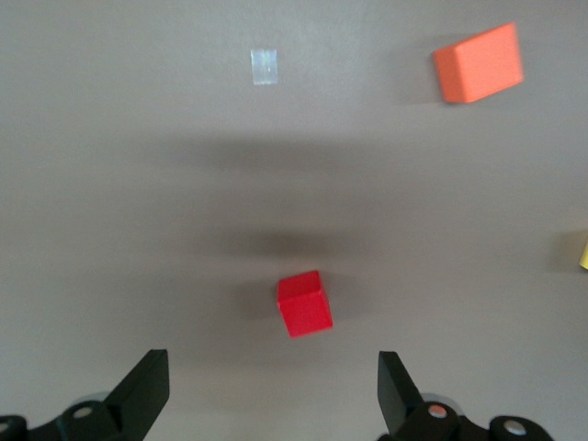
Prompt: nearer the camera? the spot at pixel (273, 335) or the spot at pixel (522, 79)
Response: The spot at pixel (522, 79)

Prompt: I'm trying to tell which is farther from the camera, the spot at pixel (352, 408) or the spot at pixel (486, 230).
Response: The spot at pixel (352, 408)

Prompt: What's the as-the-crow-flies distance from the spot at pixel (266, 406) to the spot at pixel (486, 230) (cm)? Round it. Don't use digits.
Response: Thirty-six centimetres

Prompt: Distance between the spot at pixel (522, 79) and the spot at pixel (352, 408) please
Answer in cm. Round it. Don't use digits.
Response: Forty-five centimetres

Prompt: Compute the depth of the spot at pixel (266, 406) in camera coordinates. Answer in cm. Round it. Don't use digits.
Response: Forty-eight centimetres

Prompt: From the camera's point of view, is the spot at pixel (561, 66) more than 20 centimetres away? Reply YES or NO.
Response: YES

